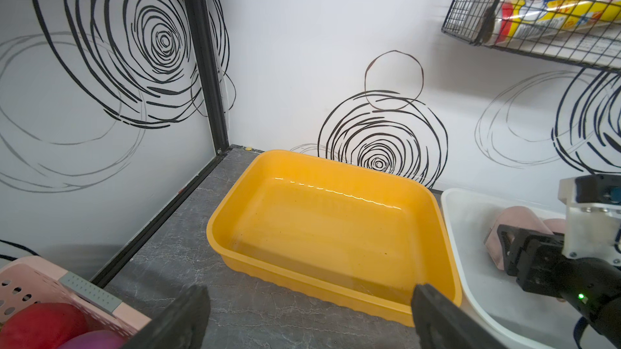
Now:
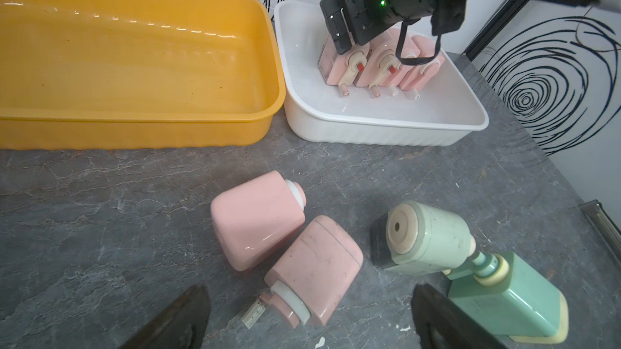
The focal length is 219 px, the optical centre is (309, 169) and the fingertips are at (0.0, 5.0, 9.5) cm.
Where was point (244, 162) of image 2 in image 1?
[404, 343]
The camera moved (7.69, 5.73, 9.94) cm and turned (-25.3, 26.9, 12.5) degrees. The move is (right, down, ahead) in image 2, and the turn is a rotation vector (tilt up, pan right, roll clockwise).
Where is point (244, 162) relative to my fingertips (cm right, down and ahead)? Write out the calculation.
In image 1: (404, 343)
Lens distortion: small
Corrected for the turn = (404, 343) rotated by (25.3, -26.9, -12.5) degrees = (305, 204)
Parallax in x = 305 - 244 = 61 px
Pixels from centre = 305 - 309 = -4 px
Depth = (focal length × move right - pixels from centre × move ahead) / parallax = (219 × 7.69 - (-4) × 9.94) / 61 = (1684.11 - (-39.76)) / 61 = 1723.87 / 61 = 28.3 cm
Right of the camera = (x - centre x) × depth / focal length = (244 - 309) × 28.3 / 219 = -8.4 cm
Down from the camera = (y - centre y) × depth / focal length = (162 - 169) × 28.3 / 219 = -0.9 cm
Offset = (right, down, depth) - fingertips = (-8.4, -0.9, 28.3) - (0.0, 5.0, 9.5) = (-8.4, -5.9, 18.8) cm
Between the fingers? no
